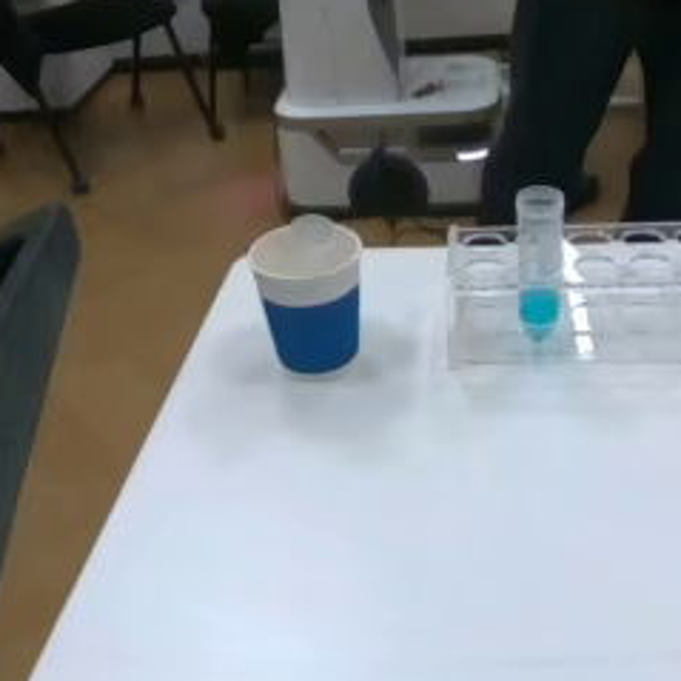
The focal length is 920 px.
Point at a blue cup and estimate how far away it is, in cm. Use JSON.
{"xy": [309, 255], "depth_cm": 64.7}
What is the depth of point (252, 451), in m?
0.60
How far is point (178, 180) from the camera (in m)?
2.71
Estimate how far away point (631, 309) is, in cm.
67.4
